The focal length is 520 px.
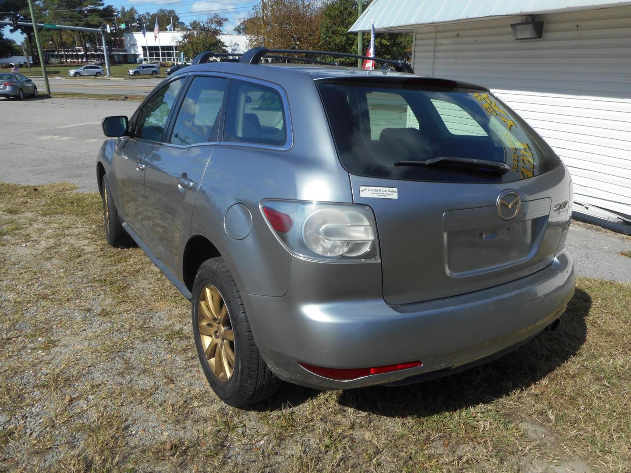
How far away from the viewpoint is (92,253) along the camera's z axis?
5008mm

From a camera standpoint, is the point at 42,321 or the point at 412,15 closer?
the point at 42,321

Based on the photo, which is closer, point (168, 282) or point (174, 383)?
point (174, 383)

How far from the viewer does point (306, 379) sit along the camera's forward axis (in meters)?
2.25

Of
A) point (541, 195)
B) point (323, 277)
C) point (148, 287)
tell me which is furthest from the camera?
point (148, 287)

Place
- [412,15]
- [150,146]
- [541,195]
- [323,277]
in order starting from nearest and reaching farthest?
[323,277] → [541,195] → [150,146] → [412,15]

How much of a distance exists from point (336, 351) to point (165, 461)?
1.00 meters

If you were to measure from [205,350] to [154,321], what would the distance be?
961 mm

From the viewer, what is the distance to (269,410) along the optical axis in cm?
274

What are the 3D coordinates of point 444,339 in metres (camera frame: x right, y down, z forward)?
(0.55, 0.44, 2.22)

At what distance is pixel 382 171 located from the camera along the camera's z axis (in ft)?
7.16

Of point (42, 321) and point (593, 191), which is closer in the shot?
point (42, 321)

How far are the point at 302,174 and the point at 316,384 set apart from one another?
0.91m

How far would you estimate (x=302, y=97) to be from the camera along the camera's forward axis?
2.42 metres

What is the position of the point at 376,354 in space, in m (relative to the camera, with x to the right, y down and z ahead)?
(0.25, 0.48, 2.13)

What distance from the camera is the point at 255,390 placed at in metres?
2.52

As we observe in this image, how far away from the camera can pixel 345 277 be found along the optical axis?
6.88 feet

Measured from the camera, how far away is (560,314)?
2.80 metres

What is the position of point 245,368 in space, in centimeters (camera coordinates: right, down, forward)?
(-33, 62, 246)

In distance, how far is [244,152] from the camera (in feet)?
8.45

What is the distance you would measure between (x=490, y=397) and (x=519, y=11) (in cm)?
576

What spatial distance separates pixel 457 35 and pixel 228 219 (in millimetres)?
8431

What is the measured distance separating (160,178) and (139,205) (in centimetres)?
63
